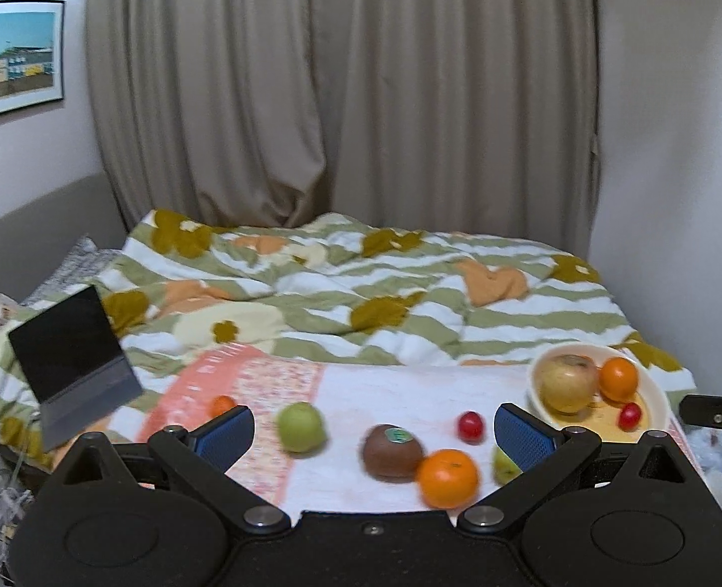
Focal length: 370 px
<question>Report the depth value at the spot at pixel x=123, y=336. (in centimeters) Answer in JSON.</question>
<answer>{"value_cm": 88.0}</answer>
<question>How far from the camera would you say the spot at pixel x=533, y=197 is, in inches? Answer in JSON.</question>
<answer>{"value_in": 56.4}</answer>
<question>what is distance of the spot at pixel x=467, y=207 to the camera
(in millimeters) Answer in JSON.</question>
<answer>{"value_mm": 1473}</answer>
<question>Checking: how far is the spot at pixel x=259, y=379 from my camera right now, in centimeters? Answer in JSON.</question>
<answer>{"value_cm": 46.4}</answer>
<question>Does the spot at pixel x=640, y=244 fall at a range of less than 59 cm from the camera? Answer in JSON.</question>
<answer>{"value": false}</answer>
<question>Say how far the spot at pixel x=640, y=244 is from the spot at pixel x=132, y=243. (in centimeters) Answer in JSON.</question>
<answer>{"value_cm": 166.4}</answer>
